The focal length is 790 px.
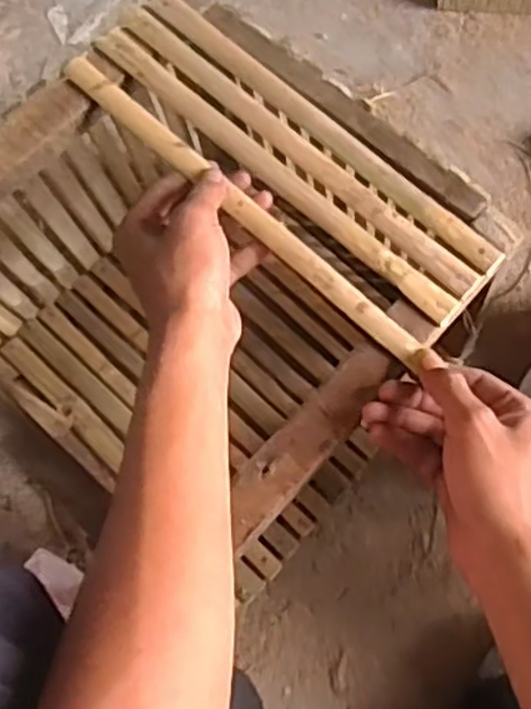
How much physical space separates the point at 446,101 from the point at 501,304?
9.30 inches

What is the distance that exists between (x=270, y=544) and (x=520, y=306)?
335mm

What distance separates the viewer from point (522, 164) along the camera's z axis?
31.43 inches

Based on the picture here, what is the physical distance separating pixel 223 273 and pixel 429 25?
554 millimetres

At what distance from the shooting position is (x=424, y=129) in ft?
2.70

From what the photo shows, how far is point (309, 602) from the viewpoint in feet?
2.31

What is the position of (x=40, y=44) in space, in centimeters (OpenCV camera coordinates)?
(-24.2, -34.1, 88.6)

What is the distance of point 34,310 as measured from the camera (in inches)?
29.68

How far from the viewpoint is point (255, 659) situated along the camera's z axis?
0.69 m

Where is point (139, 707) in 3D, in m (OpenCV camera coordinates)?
(-0.049, 0.141, 0.338)

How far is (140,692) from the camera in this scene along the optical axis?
1.117ft

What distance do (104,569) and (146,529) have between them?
25 millimetres

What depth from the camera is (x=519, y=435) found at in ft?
1.37

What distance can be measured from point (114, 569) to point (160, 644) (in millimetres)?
41

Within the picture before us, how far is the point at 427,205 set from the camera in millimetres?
499

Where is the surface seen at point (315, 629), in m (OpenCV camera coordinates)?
(0.046, 0.235, 0.697)

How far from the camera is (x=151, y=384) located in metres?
0.43

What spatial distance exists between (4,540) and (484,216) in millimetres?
514
